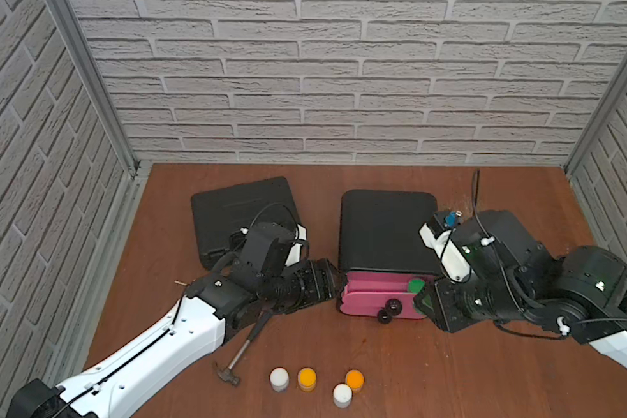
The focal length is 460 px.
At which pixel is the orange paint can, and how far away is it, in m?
(354, 378), 0.853 m
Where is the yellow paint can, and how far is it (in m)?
(307, 380), 0.849 m
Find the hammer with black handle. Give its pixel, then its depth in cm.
(228, 374), 87.2 cm
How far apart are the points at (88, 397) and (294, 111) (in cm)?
83.3
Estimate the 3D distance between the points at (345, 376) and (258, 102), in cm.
65.8
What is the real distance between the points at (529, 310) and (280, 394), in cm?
55.6
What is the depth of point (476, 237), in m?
0.475
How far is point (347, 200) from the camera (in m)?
0.942
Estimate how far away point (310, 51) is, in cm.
101.5
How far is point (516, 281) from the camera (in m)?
0.463
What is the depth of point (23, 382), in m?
0.848
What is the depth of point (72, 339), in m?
0.976
